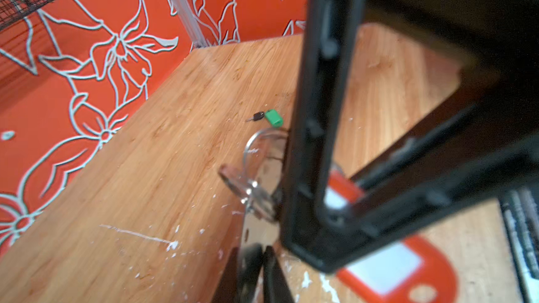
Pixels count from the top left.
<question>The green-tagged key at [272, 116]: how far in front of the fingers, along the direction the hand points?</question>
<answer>About 30.9 centimeters along the axis.</answer>
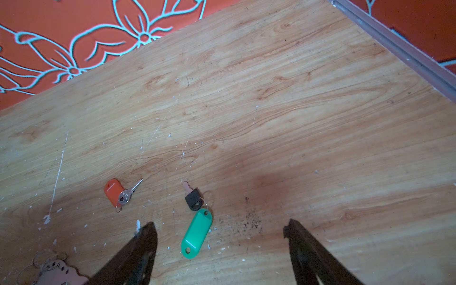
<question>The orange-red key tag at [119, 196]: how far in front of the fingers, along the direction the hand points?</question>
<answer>About 10.3 centimeters along the axis.</answer>
